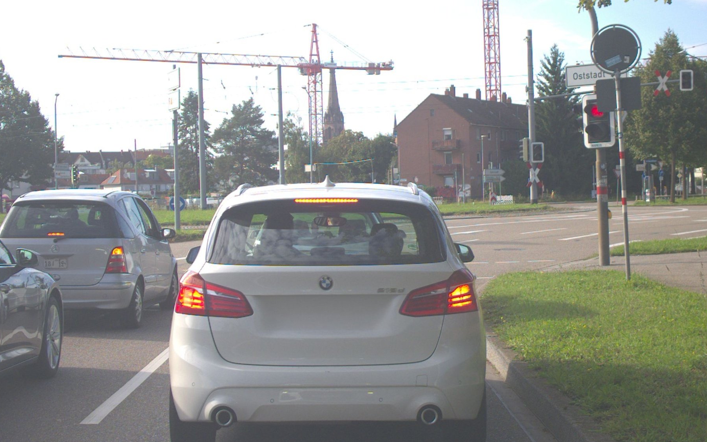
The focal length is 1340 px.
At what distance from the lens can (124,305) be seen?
14469 mm

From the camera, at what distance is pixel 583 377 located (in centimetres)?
958

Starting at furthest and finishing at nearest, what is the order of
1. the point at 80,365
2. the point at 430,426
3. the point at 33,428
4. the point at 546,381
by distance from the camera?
the point at 80,365
the point at 546,381
the point at 33,428
the point at 430,426

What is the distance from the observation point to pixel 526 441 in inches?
329

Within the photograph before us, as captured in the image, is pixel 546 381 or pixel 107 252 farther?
pixel 107 252

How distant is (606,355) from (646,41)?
27.9 ft

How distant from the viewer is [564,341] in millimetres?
11948

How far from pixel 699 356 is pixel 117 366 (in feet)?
16.3

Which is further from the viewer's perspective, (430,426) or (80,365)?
(80,365)

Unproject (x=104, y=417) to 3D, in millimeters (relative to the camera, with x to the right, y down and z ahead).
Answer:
(-1712, 1340, 9234)

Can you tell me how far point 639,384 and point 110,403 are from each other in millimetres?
3755

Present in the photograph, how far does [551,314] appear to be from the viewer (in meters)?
14.0

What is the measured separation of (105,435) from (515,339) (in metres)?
4.96

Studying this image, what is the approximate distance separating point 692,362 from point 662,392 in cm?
118

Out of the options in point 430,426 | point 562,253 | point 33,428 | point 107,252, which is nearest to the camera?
point 430,426

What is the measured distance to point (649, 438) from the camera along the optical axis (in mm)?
7280

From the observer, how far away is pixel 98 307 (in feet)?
47.5

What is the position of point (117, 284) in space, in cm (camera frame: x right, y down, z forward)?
(-254, 68, 1446)

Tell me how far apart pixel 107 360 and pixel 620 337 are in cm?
466

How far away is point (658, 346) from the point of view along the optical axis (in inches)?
436

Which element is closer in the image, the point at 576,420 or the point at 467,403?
the point at 467,403

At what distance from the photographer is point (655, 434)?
7436mm

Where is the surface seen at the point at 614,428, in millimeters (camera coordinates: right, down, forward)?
(1511, 1192, 7784)
